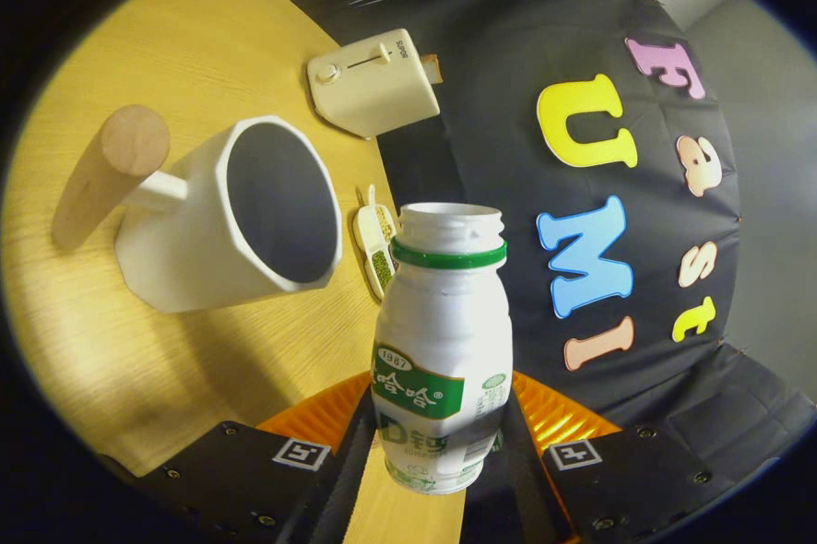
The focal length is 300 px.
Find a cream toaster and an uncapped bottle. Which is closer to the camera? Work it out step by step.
Cream toaster: pixel (372, 82), depth ≈ 36.4 cm
Uncapped bottle: pixel (442, 345), depth ≈ 9.2 cm
Depths: 9.2 < 36.4
Closer: uncapped bottle
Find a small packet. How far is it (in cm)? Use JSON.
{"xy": [375, 245], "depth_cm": 50.2}
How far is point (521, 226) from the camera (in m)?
0.82
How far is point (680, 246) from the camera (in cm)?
80.2
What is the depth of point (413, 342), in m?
0.09
